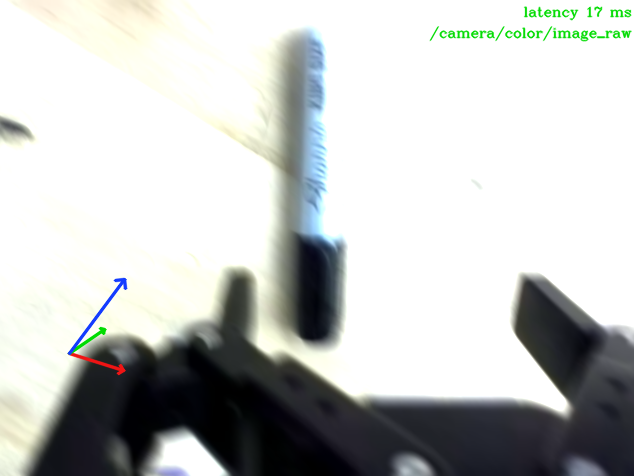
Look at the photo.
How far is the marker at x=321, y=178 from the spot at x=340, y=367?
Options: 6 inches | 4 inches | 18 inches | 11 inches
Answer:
4 inches
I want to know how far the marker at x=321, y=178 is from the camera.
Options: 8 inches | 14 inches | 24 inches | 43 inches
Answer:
8 inches
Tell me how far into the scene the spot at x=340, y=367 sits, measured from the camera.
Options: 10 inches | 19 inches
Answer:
10 inches
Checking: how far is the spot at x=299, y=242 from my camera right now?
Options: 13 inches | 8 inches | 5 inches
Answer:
8 inches
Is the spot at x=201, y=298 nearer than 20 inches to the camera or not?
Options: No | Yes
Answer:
Yes
